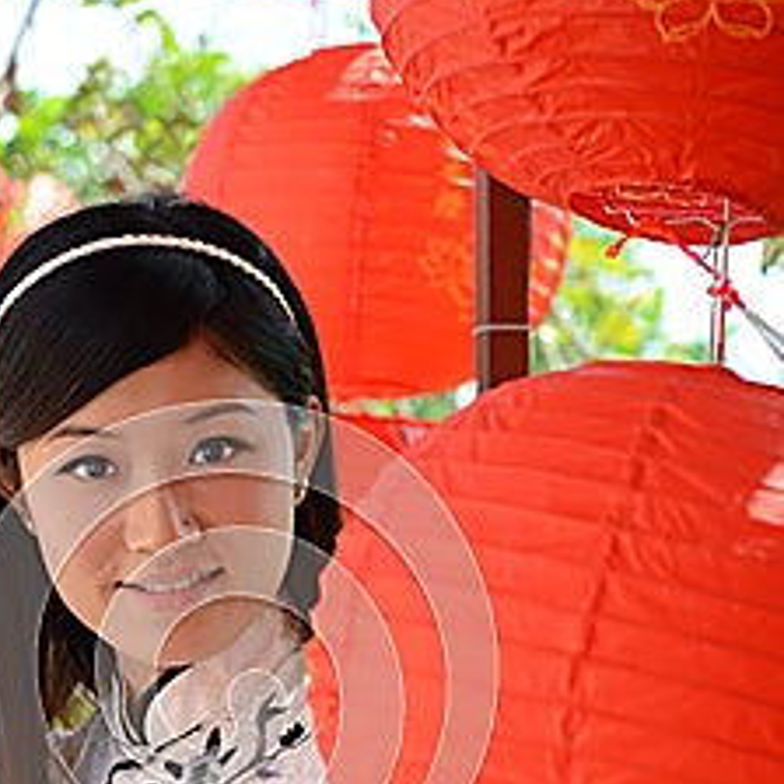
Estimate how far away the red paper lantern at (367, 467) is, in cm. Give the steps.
Edges: (343, 503), (427, 422)
Real span: about 8.1 cm
Span in the image = sqrt((427 - 343)^2 + (503 - 422)^2) = 117 px
Focal length: about 2560 px
Depth = focal length * real span / span in the image = 2560 * 8.1 / 117 = 177.2 cm
